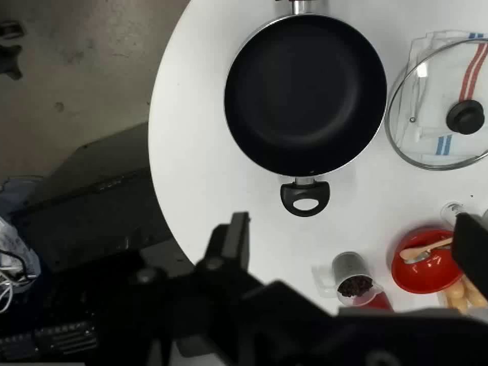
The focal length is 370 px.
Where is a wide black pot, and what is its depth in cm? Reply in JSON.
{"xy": [304, 96], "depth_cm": 66.0}
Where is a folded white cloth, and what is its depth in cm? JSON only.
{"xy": [438, 41], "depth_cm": 62.8}
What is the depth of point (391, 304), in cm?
91.8
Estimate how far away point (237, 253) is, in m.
0.124
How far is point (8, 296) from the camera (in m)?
1.186
